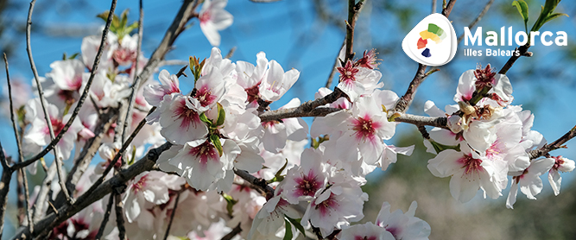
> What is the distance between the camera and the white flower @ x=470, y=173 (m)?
0.283 m
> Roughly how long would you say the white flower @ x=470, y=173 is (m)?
0.040 m
